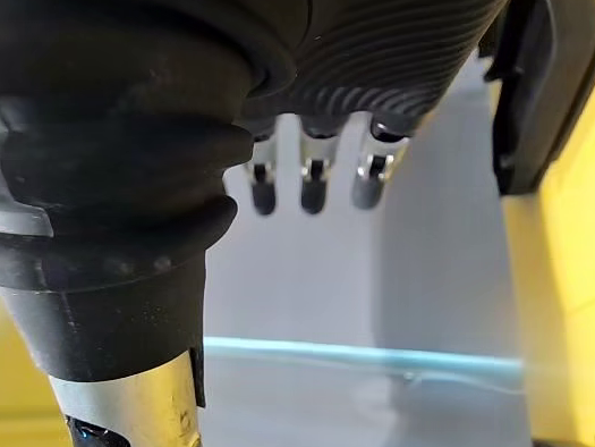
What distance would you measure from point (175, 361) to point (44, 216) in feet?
0.15

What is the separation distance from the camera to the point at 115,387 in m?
0.08

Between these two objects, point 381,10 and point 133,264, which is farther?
point 381,10

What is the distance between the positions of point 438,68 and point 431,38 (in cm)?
1.1

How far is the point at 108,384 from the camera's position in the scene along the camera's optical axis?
0.07 meters

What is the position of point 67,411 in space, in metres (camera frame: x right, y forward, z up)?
(-0.056, 0.075, -0.046)

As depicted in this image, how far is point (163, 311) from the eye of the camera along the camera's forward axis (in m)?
0.07

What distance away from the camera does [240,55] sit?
2.60 inches

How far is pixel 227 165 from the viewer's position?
0.07 m

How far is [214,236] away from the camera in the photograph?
71mm

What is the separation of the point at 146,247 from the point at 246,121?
73mm

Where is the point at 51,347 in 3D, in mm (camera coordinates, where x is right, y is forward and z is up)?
(-51, 66, -26)

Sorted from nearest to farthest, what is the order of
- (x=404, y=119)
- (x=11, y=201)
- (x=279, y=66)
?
1. (x=11, y=201)
2. (x=279, y=66)
3. (x=404, y=119)

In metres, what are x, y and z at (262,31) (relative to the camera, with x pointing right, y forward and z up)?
(-0.006, 0.064, 0.034)

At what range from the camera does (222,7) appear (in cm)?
5.5

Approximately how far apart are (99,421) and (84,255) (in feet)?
0.17

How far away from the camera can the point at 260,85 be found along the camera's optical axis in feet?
0.25

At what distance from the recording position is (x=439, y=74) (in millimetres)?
104

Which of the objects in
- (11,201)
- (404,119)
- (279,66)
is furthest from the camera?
(404,119)

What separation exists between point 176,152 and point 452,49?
0.264ft

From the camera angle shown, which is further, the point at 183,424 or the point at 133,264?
the point at 183,424

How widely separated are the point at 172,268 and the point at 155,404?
0.143ft

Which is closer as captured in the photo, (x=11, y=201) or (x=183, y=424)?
(x=11, y=201)
